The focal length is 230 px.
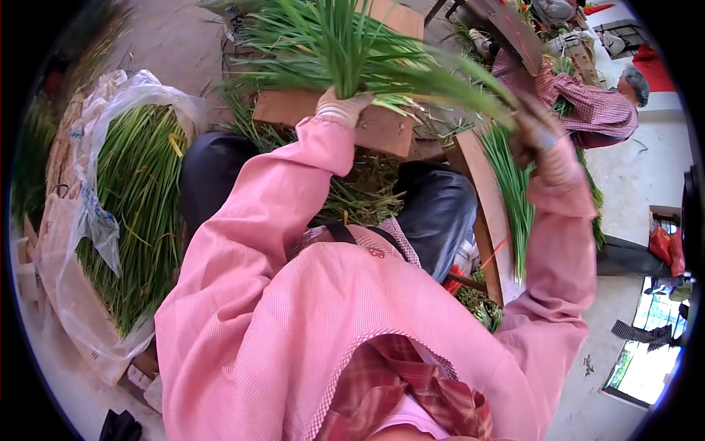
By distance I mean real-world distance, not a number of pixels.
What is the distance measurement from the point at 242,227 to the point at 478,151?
539 millimetres

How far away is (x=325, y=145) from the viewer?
10.77 inches

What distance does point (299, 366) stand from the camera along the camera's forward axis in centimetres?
13.6

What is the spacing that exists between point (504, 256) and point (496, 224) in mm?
107

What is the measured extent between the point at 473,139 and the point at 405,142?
186mm

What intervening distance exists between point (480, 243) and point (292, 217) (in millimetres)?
560

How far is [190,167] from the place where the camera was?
26.8cm

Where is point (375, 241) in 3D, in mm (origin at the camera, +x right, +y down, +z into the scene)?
(34, 30, 382)

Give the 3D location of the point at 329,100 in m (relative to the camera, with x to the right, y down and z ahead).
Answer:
(-0.038, -0.185, 0.303)

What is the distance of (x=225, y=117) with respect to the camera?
0.68m

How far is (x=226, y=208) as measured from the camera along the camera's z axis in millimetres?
253

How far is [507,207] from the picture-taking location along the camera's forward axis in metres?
0.52

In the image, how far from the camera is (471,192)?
45.6cm

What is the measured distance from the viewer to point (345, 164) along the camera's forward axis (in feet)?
0.98

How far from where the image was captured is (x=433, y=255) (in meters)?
0.44

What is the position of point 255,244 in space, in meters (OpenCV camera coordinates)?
(-0.112, 0.023, 0.234)
